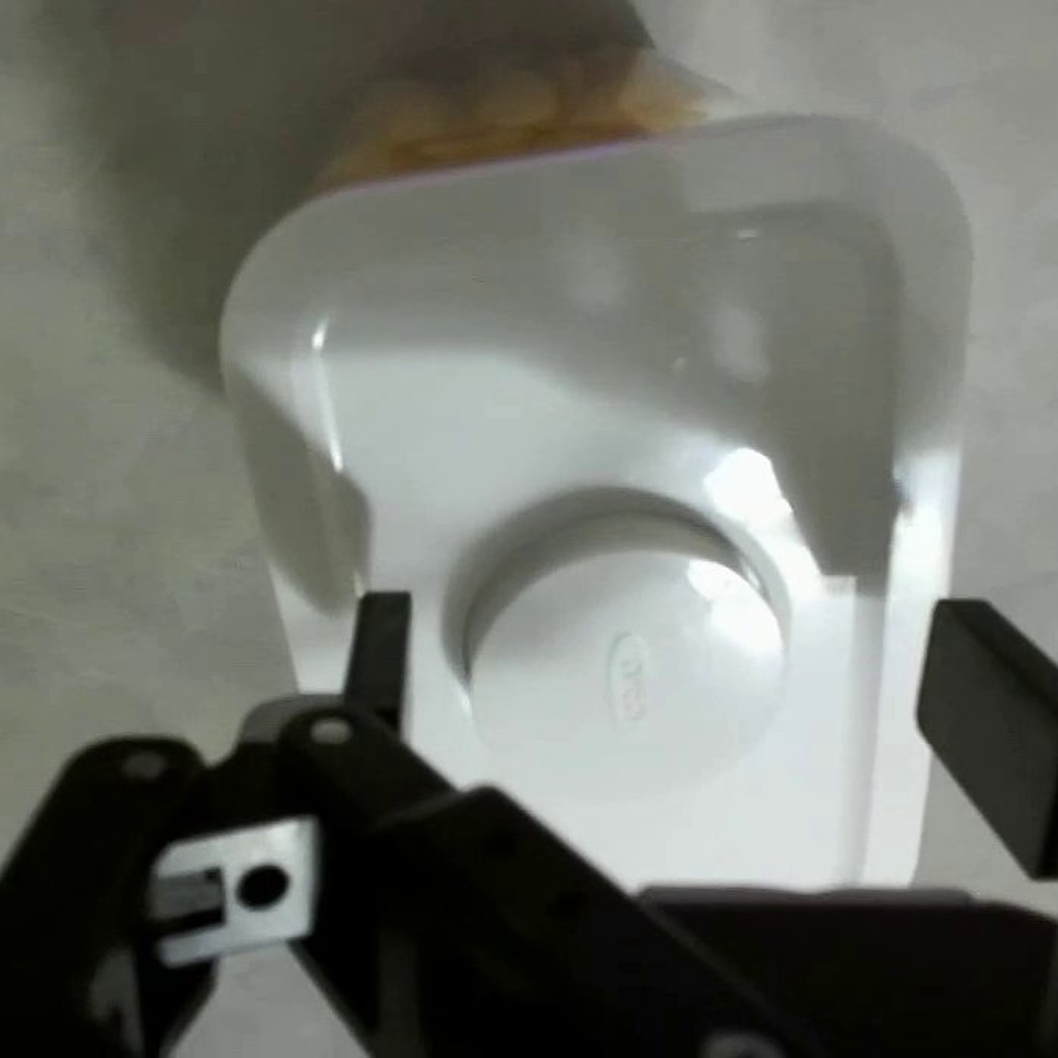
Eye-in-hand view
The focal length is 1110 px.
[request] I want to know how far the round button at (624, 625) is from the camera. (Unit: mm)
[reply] It's roughly 183mm from the lens.
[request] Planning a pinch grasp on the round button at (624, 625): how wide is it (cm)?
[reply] About 5.3cm across.
